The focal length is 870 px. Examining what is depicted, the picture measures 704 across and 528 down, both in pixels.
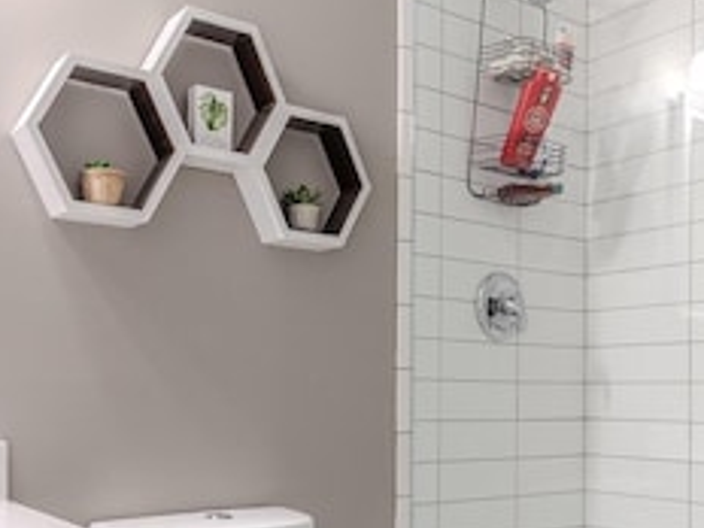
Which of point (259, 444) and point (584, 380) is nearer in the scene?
point (259, 444)

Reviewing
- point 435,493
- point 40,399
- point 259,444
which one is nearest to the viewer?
point 40,399

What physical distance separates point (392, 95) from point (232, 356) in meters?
0.74

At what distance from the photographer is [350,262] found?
1.94 meters

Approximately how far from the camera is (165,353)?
5.22ft

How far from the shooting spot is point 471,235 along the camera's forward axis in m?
2.22

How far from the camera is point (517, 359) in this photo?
7.58 ft

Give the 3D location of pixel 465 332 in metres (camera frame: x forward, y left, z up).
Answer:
(2.19, -0.26, -0.17)

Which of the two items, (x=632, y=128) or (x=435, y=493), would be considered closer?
(x=435, y=493)

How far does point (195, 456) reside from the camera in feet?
5.29

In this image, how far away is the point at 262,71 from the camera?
175 centimetres

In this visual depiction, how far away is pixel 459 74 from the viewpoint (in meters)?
2.23

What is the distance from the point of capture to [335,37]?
198cm

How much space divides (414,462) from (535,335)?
1.77ft

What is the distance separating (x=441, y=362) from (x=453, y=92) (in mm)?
644

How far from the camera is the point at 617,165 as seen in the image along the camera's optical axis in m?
2.47

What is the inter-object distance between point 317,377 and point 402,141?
594 mm

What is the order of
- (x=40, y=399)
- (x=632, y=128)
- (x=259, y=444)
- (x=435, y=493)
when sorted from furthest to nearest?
1. (x=632, y=128)
2. (x=435, y=493)
3. (x=259, y=444)
4. (x=40, y=399)

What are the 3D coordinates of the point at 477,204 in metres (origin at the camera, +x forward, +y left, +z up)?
(2.25, -0.28, 0.13)

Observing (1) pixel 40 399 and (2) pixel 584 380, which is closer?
(1) pixel 40 399

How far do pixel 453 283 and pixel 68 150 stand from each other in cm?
102

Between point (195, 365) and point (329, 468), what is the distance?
41cm

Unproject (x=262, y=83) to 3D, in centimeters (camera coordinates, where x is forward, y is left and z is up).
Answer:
(176, 19, 35)
